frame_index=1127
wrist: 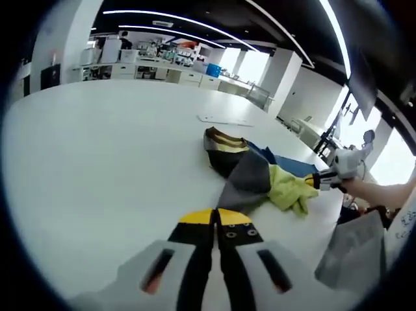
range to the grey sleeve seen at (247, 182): 22.7 cm
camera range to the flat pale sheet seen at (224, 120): 57.7 cm
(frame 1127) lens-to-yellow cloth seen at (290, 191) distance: 28.3 cm
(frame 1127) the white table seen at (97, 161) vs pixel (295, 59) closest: the white table seen at (97, 161)
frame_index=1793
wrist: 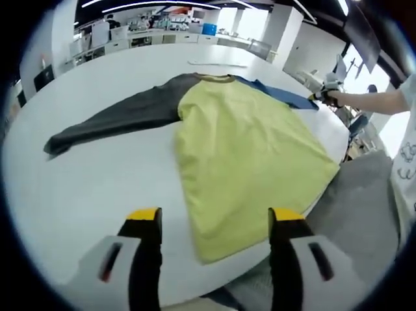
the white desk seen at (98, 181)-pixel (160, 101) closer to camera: the white desk seen at (98, 181)
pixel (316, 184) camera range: 21.0 cm
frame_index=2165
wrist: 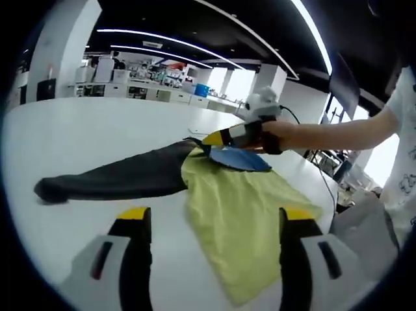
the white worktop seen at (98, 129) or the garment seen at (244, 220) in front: the garment
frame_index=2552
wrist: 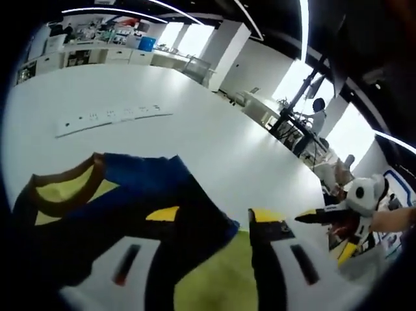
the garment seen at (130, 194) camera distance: 13.6 cm
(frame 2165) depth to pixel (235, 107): 334.2 cm
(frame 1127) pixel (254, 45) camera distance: 464.1 cm
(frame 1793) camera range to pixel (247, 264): 12.0 cm
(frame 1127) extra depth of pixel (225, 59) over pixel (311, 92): 247.8 cm
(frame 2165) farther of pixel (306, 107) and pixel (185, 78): pixel (185, 78)
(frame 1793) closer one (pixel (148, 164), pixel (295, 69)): pixel (148, 164)
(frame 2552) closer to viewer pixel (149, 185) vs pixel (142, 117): pixel (149, 185)
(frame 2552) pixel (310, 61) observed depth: 290.1 cm
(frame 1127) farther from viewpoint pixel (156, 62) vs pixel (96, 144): pixel (156, 62)
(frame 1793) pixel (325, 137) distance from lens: 34.3 cm
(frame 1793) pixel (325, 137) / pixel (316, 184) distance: 24.5 cm
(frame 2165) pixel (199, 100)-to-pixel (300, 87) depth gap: 166.4 cm
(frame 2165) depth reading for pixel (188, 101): 241.4 cm
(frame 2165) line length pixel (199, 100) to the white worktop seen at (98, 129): 240.0 cm
